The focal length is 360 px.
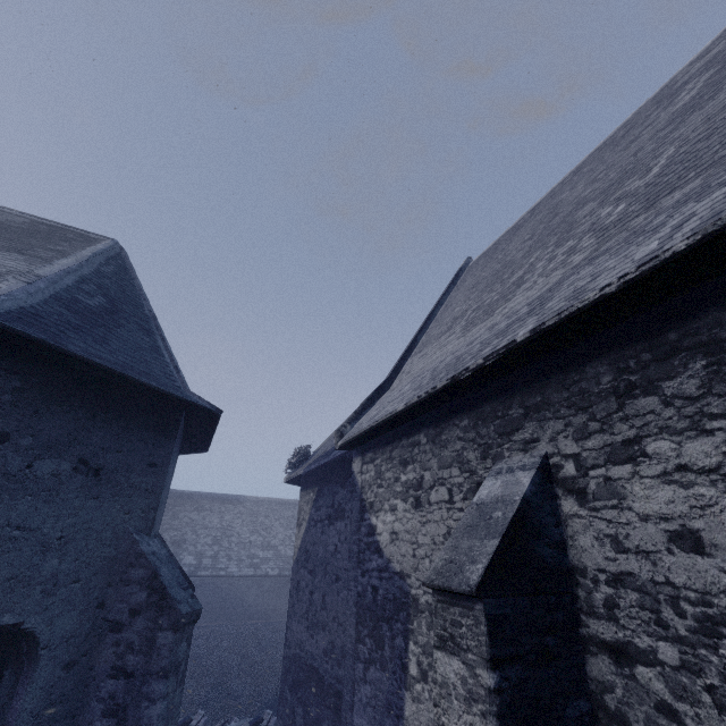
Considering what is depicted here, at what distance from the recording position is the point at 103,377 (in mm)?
5738

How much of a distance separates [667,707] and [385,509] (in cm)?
406

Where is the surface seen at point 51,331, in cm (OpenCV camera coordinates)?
(-452, -45, 527)

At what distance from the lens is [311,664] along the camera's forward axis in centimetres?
891

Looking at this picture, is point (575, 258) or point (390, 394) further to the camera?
point (390, 394)

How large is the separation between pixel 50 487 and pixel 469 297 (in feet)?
26.9

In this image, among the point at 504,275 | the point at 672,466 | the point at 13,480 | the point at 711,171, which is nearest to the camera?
the point at 672,466

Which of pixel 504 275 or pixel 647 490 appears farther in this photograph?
pixel 504 275

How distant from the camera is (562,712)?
259 cm

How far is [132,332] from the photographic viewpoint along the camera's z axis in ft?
22.9

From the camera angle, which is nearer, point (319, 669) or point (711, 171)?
point (711, 171)

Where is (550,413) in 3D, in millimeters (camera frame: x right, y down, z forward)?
(1855, 499, 3586)

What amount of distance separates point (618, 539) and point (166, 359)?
764cm

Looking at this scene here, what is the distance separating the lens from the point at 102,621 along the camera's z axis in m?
5.20

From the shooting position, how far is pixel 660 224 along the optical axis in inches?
121

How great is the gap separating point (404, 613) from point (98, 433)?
17.2 feet

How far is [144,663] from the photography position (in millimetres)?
5004

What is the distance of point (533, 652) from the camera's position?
8.77 ft

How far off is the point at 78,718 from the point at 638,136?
39.5ft

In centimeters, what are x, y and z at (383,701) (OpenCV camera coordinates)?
(29, 465, 498)

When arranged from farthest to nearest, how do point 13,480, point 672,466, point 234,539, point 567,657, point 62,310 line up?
1. point 234,539
2. point 62,310
3. point 13,480
4. point 567,657
5. point 672,466

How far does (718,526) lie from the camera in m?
2.30

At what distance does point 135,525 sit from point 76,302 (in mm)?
3884
